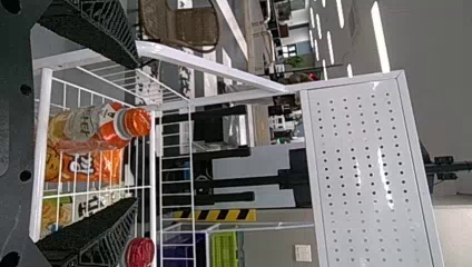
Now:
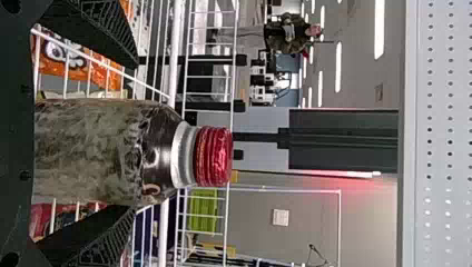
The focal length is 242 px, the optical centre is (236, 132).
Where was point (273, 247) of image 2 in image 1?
out of view
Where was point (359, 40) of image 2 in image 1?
[366, 60]
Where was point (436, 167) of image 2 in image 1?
[338, 224]
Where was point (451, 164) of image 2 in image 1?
[348, 220]
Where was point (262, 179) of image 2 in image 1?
[279, 216]
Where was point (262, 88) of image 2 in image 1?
[281, 117]
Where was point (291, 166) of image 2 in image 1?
[297, 203]
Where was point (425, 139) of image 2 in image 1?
[327, 203]
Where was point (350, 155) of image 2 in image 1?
hidden
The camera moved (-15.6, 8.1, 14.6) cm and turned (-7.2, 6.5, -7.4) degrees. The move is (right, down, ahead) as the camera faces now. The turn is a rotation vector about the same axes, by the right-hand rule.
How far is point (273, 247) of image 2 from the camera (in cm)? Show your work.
In image 1: out of view, so can't triangulate
Estimated depth ≈ 189.1 cm
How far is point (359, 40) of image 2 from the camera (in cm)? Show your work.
In image 1: (366, 60)
Lens distortion: small
Without the rotation = (366, 60) rotated by (7.2, -6.5, 7.4) degrees = (347, 46)
Parallax in x = 347 - 359 = -12 px
Pixels from centre = 347 - 236 = 111 px
Depth = (focal length * move right - pixels from centre * move ahead) / parallax = (242 * (-15.6) - 111 * 14.6) / (-12) = (-3775.2 - 1620.6) / (-12) = -5395.8 / (-12) = 449.7 cm
